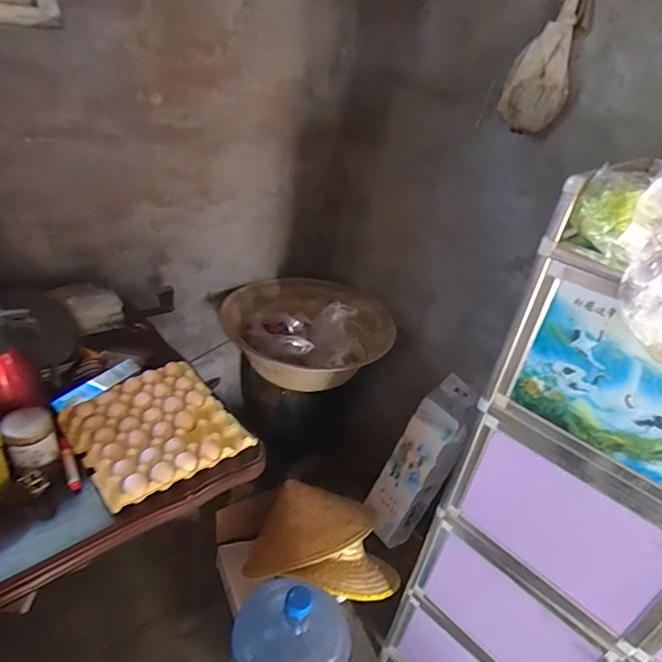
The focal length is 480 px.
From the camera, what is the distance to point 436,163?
5.149ft

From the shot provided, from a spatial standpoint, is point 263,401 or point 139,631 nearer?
point 139,631

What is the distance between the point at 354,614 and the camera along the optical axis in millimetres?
1506

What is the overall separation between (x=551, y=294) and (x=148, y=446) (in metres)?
0.765

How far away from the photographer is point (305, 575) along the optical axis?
3.912 ft

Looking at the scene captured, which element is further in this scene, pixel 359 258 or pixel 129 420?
pixel 359 258

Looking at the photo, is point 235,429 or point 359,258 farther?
point 359,258

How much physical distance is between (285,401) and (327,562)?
650 mm

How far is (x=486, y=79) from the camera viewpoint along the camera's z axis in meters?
1.310

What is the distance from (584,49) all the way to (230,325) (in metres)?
1.257

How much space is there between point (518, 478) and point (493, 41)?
1.093 meters

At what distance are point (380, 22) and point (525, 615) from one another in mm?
1610

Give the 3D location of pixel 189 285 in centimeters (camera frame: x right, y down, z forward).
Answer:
(-49.3, -15.8, 166.2)

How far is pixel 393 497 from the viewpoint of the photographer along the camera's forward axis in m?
1.683

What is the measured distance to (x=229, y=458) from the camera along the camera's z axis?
0.960m

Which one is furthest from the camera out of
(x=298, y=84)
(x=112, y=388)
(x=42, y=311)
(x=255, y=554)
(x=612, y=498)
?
(x=298, y=84)

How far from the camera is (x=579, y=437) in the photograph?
77.1 cm

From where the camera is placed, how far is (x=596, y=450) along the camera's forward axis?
30.06 inches

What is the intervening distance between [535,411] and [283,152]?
3.861 feet

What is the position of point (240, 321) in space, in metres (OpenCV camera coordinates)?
(-0.324, -0.032, 1.707)

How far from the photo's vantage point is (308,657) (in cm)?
99.7

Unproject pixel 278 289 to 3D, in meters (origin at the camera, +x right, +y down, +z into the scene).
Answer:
(-0.206, -0.159, 1.862)

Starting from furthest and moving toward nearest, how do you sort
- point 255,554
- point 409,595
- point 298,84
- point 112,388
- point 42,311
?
point 298,84
point 255,554
point 409,595
point 112,388
point 42,311
